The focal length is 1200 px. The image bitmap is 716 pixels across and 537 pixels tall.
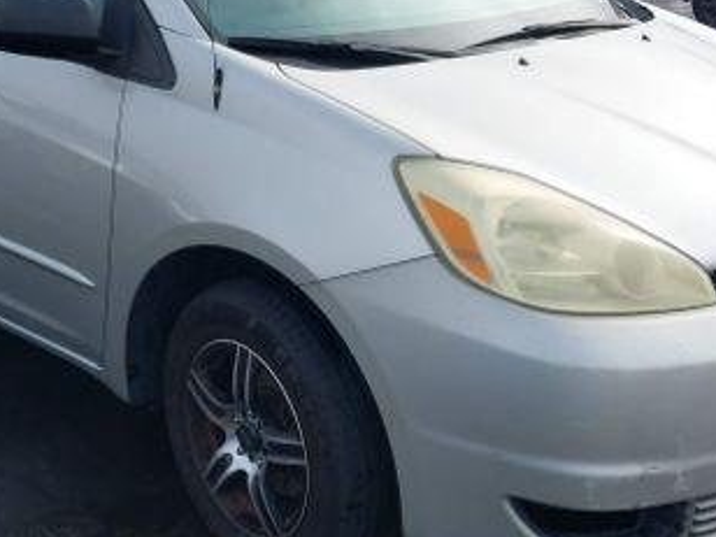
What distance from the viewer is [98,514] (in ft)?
10.3

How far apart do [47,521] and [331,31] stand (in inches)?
56.7

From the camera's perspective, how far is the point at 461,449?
93.9 inches

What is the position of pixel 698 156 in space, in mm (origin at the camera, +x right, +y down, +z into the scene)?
(754, -250, 2711)

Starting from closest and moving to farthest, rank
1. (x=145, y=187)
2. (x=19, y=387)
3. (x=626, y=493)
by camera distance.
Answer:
(x=626, y=493) → (x=145, y=187) → (x=19, y=387)

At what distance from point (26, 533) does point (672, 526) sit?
157cm

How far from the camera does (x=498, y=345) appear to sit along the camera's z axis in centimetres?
230

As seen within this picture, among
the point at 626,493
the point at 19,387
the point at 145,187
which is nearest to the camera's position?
the point at 626,493

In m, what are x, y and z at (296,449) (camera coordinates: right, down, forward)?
(-0.14, 0.40, 2.69)

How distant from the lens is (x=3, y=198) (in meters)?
3.21

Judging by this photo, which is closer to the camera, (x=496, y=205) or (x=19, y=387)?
(x=496, y=205)

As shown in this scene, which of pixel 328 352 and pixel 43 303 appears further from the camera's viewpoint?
pixel 43 303

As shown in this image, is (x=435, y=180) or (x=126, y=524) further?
(x=126, y=524)

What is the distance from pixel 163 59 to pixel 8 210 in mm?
703

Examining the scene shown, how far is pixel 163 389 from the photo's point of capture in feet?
9.91

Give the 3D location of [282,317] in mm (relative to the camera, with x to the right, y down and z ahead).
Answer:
(-163, 103, 2588)

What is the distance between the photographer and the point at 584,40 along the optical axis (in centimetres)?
331

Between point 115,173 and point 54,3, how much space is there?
0.43 meters

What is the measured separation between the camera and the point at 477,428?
235 cm

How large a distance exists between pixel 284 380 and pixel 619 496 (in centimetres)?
73

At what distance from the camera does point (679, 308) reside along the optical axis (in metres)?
2.37

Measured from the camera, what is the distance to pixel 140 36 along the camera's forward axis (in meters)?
2.87

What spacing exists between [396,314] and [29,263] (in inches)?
50.0
